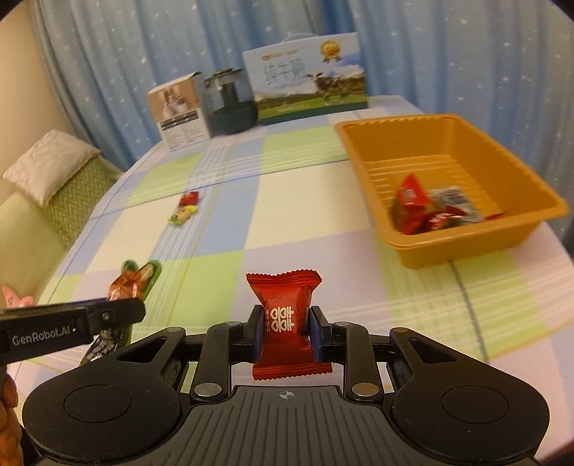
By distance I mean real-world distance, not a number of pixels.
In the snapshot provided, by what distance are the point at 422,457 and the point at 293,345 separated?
0.095 m

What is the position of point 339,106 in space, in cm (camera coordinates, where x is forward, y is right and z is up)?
(58.7, 13.2, 34.6)

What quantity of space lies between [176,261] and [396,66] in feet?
2.630

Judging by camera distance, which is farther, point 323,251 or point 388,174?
point 388,174

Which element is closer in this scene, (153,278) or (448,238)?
(448,238)

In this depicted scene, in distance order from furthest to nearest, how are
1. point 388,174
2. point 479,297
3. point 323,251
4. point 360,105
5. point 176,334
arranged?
point 360,105 > point 388,174 > point 323,251 > point 479,297 > point 176,334

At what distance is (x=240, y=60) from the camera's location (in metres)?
0.763

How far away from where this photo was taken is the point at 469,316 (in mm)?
187

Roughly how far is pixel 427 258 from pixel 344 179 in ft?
0.634

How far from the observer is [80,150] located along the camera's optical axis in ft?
3.209

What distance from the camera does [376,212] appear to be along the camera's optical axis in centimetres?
21.2

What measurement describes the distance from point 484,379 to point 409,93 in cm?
87.3

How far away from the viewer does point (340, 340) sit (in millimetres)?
95

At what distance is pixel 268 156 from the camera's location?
471 mm

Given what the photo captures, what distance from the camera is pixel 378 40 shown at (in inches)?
22.98

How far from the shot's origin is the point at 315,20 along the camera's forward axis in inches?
21.95

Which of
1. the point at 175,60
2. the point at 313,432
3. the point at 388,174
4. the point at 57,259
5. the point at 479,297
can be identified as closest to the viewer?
the point at 313,432

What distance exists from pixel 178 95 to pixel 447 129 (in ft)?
1.983

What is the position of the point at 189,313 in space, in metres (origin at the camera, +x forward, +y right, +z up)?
(0.259, -0.098, -0.067)

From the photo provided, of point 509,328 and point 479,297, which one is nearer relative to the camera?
point 509,328

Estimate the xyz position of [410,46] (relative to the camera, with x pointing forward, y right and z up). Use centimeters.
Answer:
(56.4, 36.8, 59.2)

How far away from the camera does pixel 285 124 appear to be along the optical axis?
599 mm

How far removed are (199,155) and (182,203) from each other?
0.216 meters
